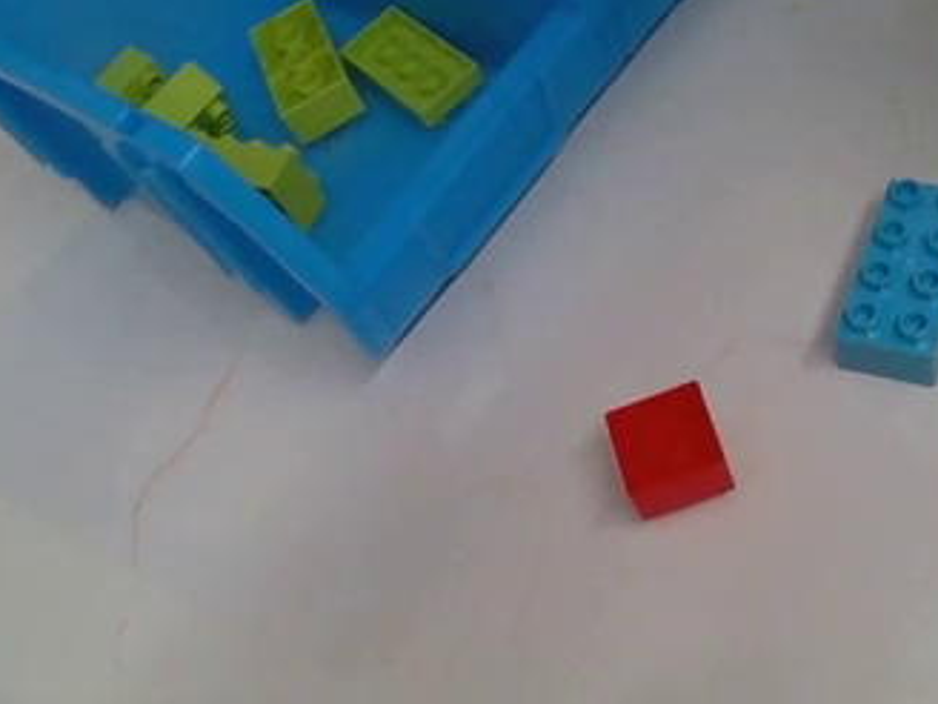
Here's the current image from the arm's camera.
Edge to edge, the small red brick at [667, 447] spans 0.03 m.
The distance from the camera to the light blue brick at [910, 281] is 0.35 m.
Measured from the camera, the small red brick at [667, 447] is 0.34 m away.
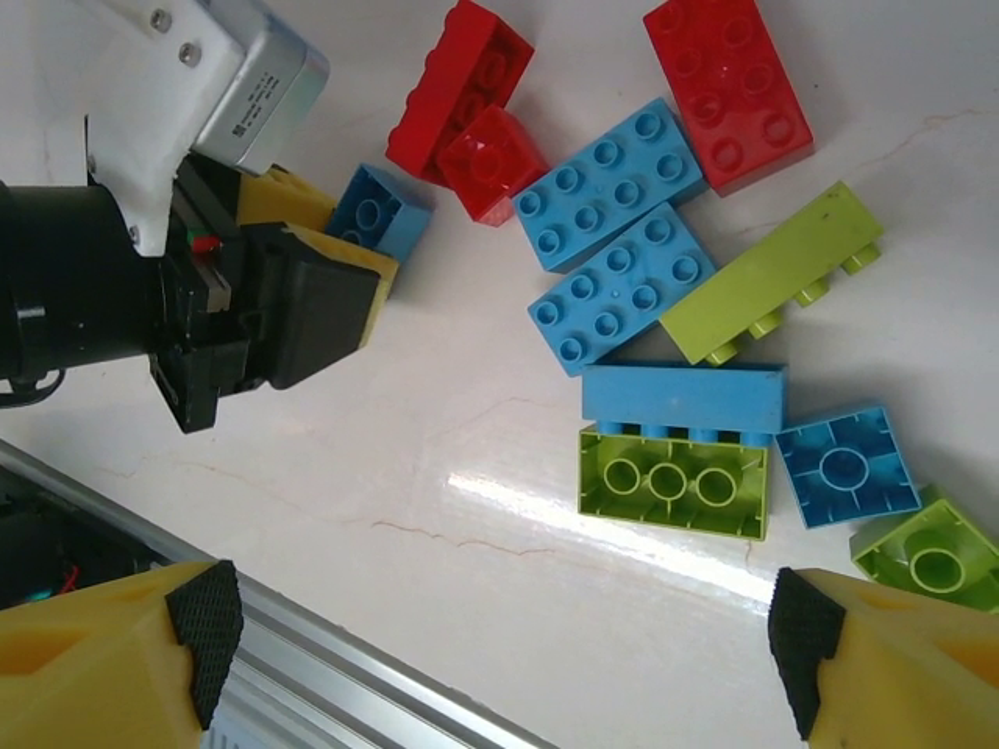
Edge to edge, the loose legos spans 0.03 m.
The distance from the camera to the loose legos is 0.21 m.
